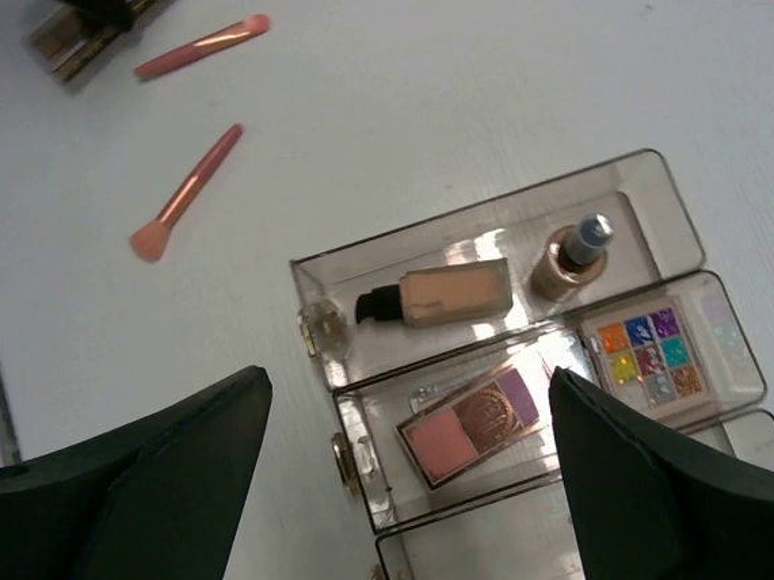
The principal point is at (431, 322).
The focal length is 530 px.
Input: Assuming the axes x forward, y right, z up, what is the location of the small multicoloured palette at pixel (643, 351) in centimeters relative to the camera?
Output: (33.3, 13.3, -1.8)
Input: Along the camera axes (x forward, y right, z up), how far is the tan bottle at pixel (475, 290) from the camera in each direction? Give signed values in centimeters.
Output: (33.0, 2.7, 2.0)
